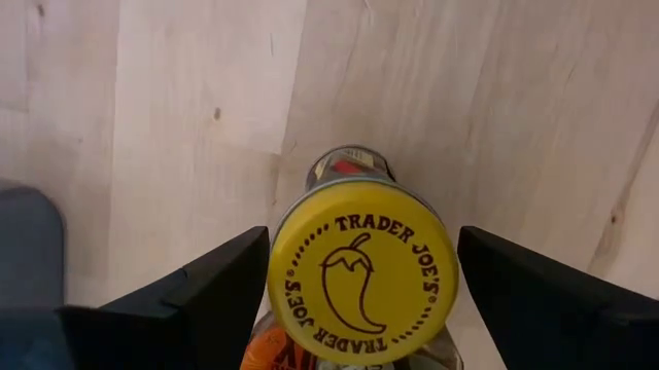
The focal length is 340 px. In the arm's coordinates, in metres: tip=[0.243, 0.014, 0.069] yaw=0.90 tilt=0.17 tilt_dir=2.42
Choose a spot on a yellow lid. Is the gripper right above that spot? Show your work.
Yellow lid: at (362, 273)
Going straight down, the gripper lands at: (363, 246)
Offset right in the picture ≈ -0.002 m
Offset up in the picture ≈ 0.005 m (measured in the arm's xy plane; from this camera angle, the point appears below the landing spot)
Picture right, in the arm's axes = (cos(yaw), sin(yaw)) = (cos(0.90), sin(0.90)) = (0.622, 0.783)
Picture up, in the arm's axes = (-sin(yaw), cos(yaw)) = (-0.783, 0.622)
Move = offset right · picture right + offset up · picture up = -0.002 · (0.622, 0.783) + 0.005 · (-0.783, 0.622) = (-0.005, 0.002) m
New position = tip + move = (0.243, 0.014) + (-0.005, 0.002) = (0.238, 0.016) m
Distance to move = √((-0.005)² + 0.002²) = 0.005 m
Lined up (within 0.02 m)? 0.005 < 0.02, so yes
